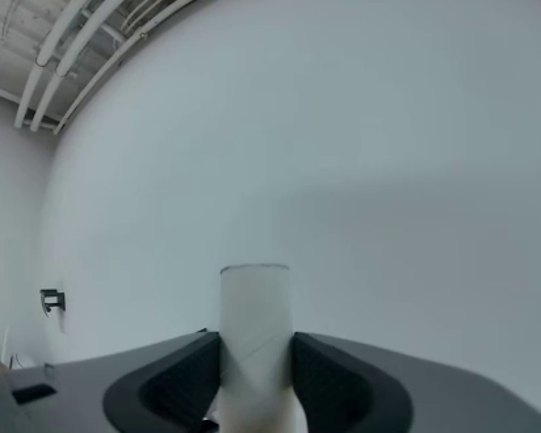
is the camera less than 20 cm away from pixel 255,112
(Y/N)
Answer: N
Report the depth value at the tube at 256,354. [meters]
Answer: 0.090
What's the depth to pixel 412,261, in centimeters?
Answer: 24.2
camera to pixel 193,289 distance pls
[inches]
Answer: 14.1
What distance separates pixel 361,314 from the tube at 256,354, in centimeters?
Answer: 22.1
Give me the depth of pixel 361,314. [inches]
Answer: 9.9
